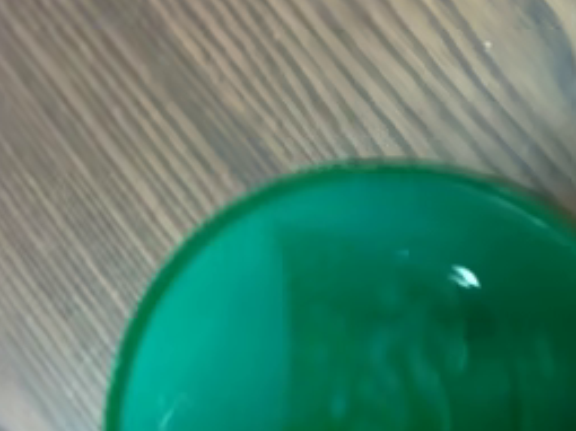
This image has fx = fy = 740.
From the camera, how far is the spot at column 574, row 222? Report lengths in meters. about 0.143 meters
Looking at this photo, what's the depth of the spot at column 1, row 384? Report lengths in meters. about 0.204 meters
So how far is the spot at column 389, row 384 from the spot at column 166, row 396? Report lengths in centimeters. about 2.5 centimeters
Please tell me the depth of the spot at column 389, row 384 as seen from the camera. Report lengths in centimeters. about 7.1 centimeters
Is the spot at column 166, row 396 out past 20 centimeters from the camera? nope
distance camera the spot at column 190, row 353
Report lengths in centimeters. about 7.9 centimeters
